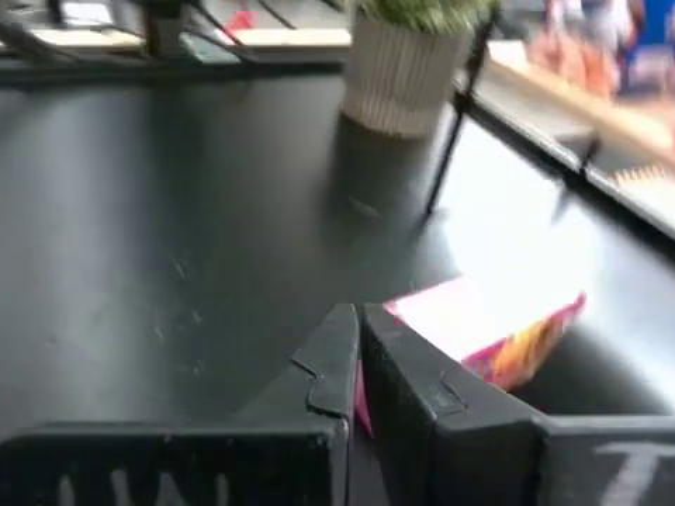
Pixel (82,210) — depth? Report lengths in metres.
Roughly 0.356 m from the viewpoint.
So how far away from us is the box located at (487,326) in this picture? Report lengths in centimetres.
22.7 cm or so.
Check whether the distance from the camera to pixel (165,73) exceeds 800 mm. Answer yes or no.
no
